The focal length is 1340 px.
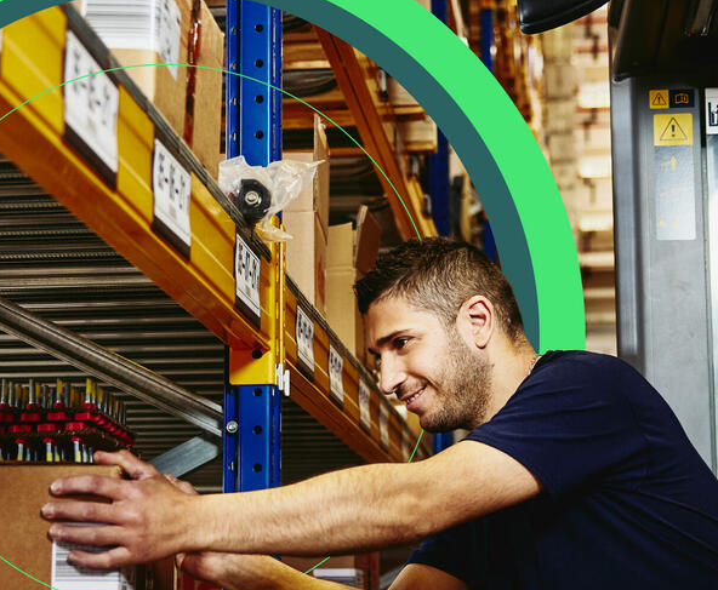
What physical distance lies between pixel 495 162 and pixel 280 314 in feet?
2.60

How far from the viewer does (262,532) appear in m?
1.96

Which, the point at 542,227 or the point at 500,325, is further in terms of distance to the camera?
the point at 500,325

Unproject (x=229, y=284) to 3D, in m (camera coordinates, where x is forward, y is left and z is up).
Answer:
(2.28, 0.22, 0.02)

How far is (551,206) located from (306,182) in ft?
2.07

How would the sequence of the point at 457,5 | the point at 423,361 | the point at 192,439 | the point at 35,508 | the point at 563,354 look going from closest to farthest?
1. the point at 35,508
2. the point at 563,354
3. the point at 423,361
4. the point at 192,439
5. the point at 457,5

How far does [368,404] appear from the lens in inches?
163

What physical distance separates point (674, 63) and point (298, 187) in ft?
3.86

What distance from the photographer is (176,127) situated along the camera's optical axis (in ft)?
6.95

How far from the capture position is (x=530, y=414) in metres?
2.30

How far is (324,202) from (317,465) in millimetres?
1685

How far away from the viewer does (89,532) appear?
187cm

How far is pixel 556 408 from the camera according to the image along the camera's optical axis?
2331mm

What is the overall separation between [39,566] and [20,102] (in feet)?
2.96

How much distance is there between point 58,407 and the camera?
2.48 meters

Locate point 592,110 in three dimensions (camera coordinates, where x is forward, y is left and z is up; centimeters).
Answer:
(1495, -258, 204)

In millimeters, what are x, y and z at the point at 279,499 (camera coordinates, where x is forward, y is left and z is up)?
(1979, 118, -305)

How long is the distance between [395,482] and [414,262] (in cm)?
90

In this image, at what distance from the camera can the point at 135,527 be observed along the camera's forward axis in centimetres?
185

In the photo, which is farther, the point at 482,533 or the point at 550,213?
the point at 482,533

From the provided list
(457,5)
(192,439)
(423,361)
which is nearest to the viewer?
(423,361)

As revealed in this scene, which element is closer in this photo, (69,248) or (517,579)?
(69,248)

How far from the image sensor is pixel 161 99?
6.58ft
